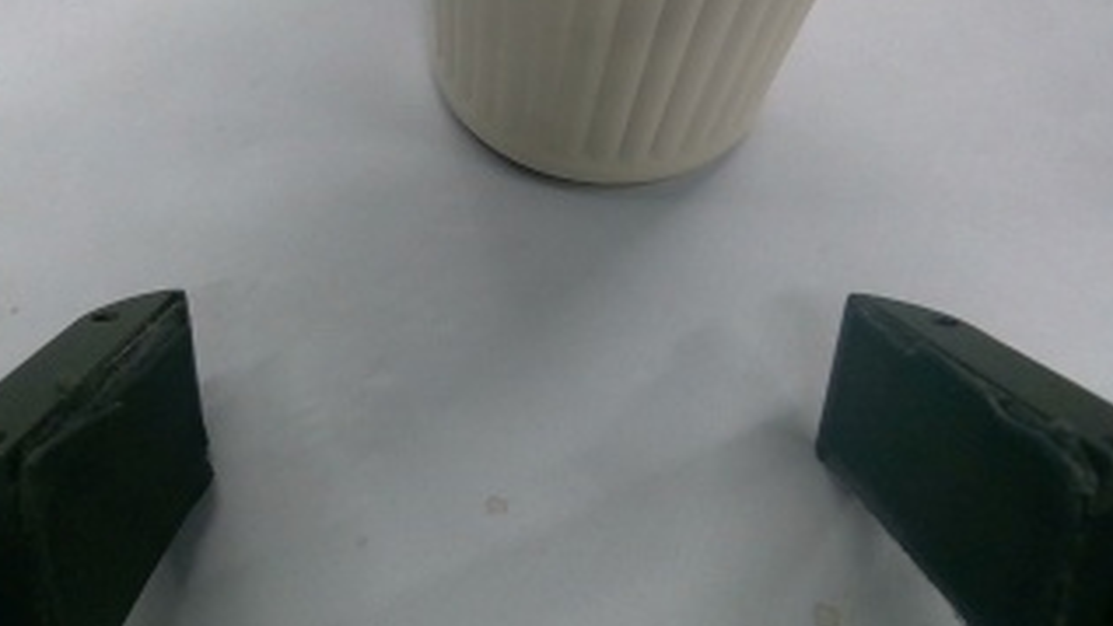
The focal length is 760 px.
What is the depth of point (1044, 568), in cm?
6.0
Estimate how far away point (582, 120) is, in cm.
10.9
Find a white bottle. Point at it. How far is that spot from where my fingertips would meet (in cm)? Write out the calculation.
Where the fingertips would meet: pixel (533, 360), depth ≈ 11.2 cm
White bottle: pixel (617, 29), depth ≈ 9.5 cm
Forward = object depth − fingertip depth = 9.5 − 11.2 = -1.7 cm
Right of the fingertips ≈ 0.9 cm
Down from the fingertips ≈ -4.2 cm
Straight-line distance = √(forward² + right² + down²) = √((-1.7)² + 0.9² + (-4.2)²) = 4.6 cm
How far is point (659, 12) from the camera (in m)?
0.09
